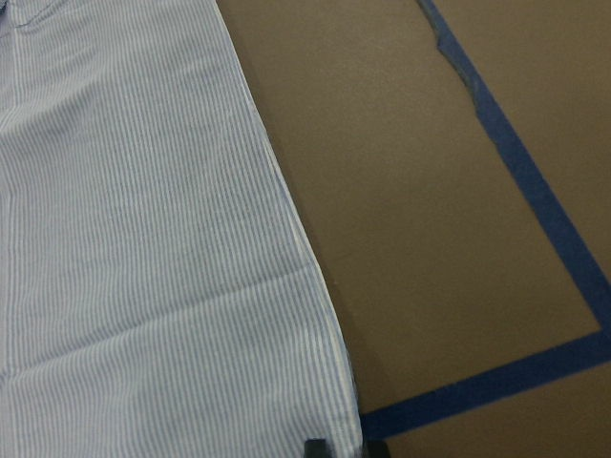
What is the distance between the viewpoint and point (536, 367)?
152 mm

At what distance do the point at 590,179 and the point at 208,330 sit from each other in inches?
6.46

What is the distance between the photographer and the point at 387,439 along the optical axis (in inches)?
6.23

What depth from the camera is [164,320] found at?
0.197 meters

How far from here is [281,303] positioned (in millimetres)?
185

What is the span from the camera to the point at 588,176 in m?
0.169

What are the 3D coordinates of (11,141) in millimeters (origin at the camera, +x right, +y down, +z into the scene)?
(-174, -51, 259)

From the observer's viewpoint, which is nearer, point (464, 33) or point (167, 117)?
point (464, 33)

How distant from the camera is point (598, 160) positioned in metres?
0.170

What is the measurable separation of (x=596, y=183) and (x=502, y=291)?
55mm

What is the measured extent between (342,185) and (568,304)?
0.323 feet

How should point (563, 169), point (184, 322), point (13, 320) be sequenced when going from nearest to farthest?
point (563, 169)
point (184, 322)
point (13, 320)

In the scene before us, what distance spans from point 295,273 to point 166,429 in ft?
0.270

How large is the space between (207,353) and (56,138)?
16.0 centimetres

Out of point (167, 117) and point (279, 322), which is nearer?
point (279, 322)

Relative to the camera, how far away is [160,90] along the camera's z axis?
0.802 feet

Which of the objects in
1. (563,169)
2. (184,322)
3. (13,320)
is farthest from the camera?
(13,320)

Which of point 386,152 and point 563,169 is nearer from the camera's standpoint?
point 563,169

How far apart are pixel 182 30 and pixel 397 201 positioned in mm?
166

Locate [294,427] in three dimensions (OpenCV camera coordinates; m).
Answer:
(-0.005, 0.075, 0.164)

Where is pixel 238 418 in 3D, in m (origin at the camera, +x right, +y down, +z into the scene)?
(-0.027, 0.075, 0.173)

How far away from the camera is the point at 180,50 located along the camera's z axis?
0.822ft

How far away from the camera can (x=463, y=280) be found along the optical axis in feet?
0.554
